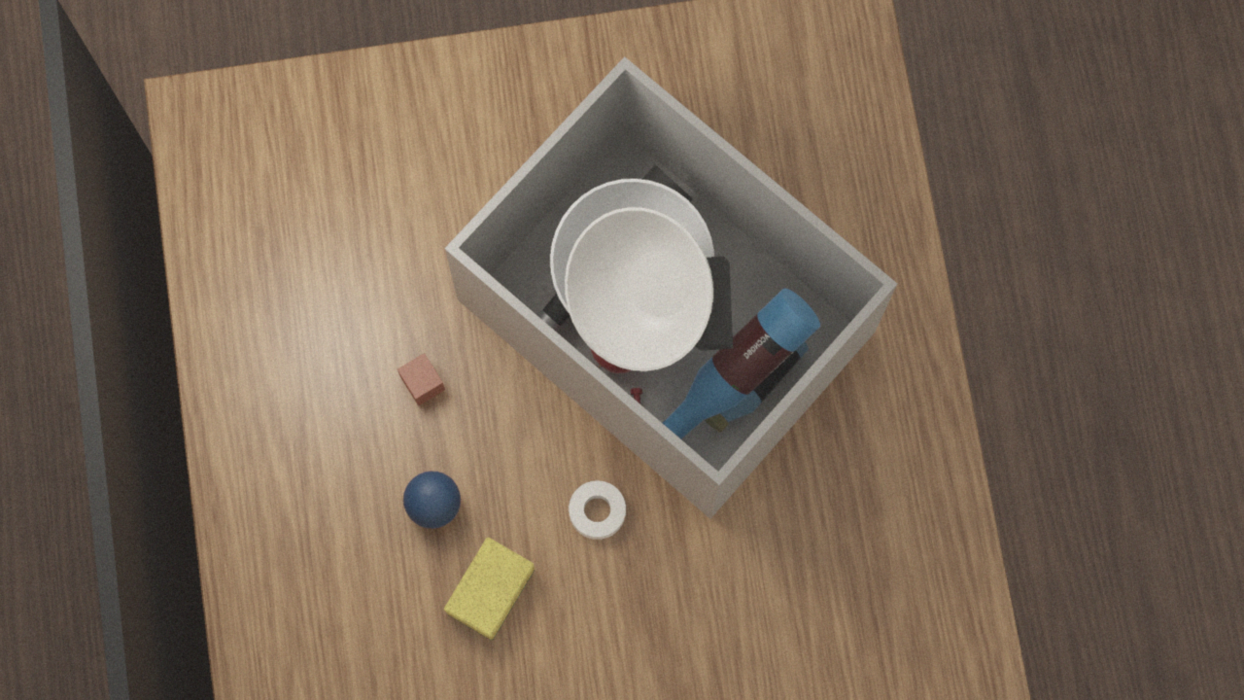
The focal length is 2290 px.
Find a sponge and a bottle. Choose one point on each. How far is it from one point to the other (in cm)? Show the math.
Sponge: at (489, 588), depth ≈ 262.2 cm
Bottle: at (745, 361), depth ≈ 258.8 cm
Gap across the image ≈ 39.1 cm
Depth gap = 262.2 - 258.8 = 3.4 cm
Straight-line distance = √(gap across the image² + depth gap²) = √(39.1² + 3.4²) = 39.2 cm
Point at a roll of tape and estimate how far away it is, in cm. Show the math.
Position in the image: (604, 494)
Edges: (597, 481), (597, 539)
Apparent span = 539 - 481 = 58 px
Real span ≈ 6.7 cm
Distance = focal length × real span / apparent span = 2290 × 6.7 / 58 = 264.5 cm
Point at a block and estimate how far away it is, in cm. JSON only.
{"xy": [421, 379], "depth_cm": 267.7}
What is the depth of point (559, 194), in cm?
274.2
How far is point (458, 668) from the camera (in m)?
2.637
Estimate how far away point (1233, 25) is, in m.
3.667
